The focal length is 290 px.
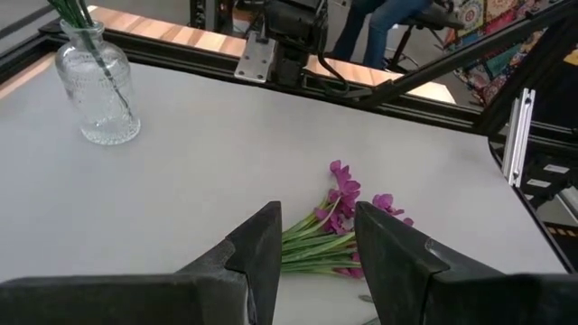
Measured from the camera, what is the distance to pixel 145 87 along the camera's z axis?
41.6 centimetres

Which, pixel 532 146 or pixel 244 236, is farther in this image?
pixel 532 146

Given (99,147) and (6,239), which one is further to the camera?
(99,147)

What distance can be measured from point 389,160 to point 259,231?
1.213 ft

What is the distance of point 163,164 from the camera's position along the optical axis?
0.332m

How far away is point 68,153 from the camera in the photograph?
1.040 feet

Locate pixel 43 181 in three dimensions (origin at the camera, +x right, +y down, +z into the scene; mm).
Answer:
(-247, 17, 288)

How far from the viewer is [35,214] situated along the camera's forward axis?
0.265 meters

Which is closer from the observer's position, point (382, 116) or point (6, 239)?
point (6, 239)

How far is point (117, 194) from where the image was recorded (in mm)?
295

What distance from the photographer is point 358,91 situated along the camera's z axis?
492 mm

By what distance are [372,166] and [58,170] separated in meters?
0.367

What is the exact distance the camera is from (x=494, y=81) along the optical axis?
2.400 meters

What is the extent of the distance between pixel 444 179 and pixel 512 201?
103 mm

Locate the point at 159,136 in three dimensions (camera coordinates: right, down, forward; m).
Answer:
(-0.164, -0.035, 0.360)

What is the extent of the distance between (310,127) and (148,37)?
0.319 meters

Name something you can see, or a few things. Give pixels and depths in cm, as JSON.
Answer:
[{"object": "table", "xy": [244, 153], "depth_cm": 36.8}]

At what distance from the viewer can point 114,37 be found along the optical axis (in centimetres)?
47.6
